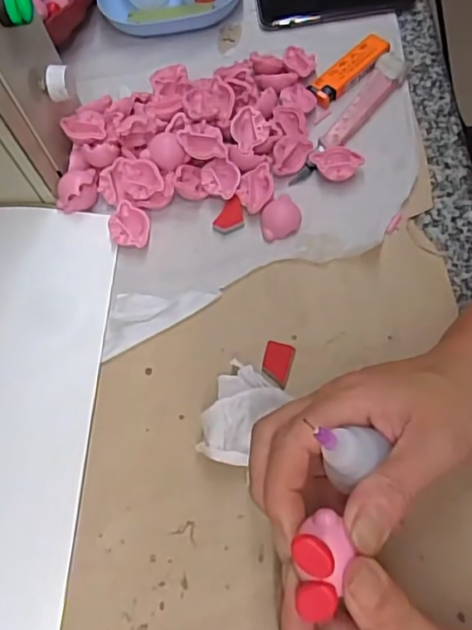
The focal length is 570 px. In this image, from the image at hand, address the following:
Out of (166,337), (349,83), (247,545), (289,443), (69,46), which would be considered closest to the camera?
(289,443)

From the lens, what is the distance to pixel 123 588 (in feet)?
1.100

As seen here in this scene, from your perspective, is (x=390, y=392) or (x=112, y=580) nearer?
(x=390, y=392)

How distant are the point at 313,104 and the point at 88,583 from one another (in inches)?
13.92

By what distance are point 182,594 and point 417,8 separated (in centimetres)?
47.5

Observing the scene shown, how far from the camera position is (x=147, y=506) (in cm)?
35.0

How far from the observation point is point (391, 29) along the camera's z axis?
1.541ft

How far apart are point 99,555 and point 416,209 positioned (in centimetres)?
29.2

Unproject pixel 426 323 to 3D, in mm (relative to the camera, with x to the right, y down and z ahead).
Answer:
(119, 2, 370)

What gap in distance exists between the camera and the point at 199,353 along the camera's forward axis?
379 millimetres

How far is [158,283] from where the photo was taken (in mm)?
398

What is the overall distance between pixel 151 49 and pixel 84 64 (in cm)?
6.4

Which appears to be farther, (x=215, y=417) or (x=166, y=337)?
(x=166, y=337)

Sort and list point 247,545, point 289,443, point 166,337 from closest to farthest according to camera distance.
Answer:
point 289,443, point 247,545, point 166,337

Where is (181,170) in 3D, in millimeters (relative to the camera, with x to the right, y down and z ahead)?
(-41, -108, 412)

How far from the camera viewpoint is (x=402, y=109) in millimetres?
437

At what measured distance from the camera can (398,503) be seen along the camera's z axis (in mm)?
258

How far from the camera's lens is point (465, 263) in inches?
15.10

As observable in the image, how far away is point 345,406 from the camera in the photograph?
27.6 cm

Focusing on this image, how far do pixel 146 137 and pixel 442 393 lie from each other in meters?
0.272

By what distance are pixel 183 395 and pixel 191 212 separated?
0.438ft

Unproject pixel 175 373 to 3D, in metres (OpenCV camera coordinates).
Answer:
(-0.039, 0.034, 0.376)
